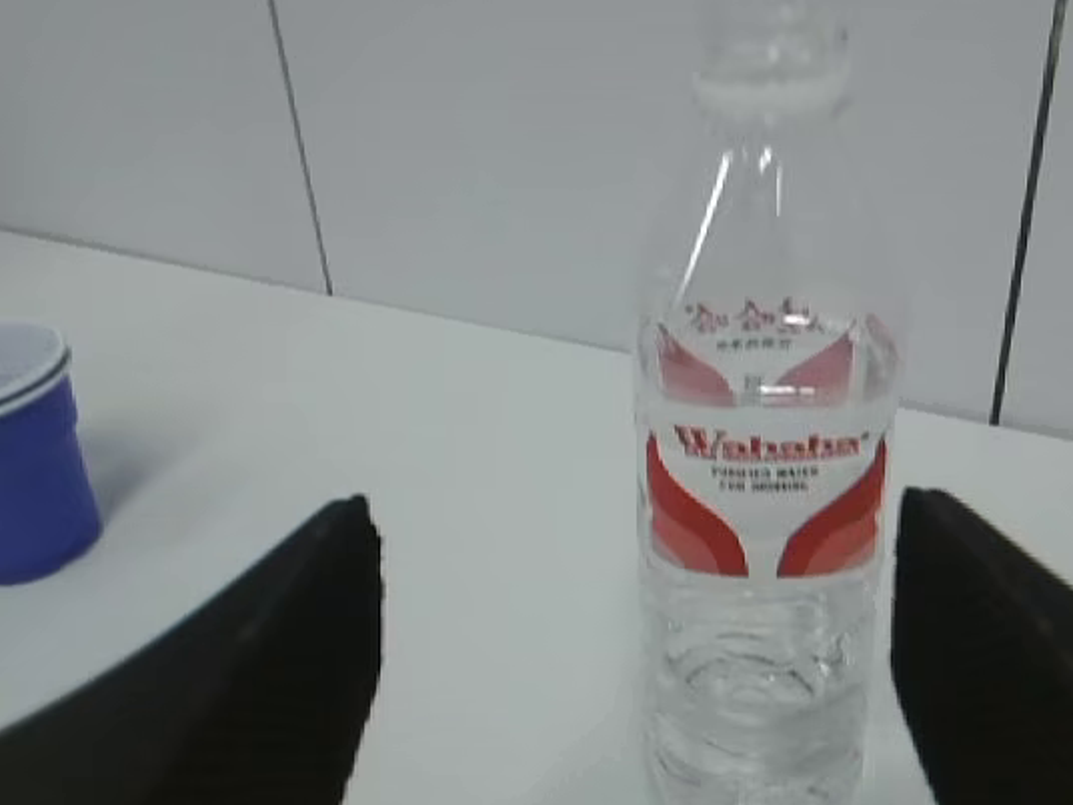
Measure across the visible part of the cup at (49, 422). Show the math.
Actual span ~ 9.8 cm
Opposite edges: (49, 329), (49, 573)
Apparent span = 573 - 329 = 244 px
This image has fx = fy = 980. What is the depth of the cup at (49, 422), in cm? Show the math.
Distance from the camera = focal length * actual span / apparent span = 980 * 9.8 / 244 = 39.4 cm
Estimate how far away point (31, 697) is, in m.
0.341
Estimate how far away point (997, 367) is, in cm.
44.8
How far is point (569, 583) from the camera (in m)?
0.377
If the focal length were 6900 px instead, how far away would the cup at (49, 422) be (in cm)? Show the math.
Distance from the camera = focal length * actual span / apparent span = 6900 * 9.8 / 244 = 277.1 cm
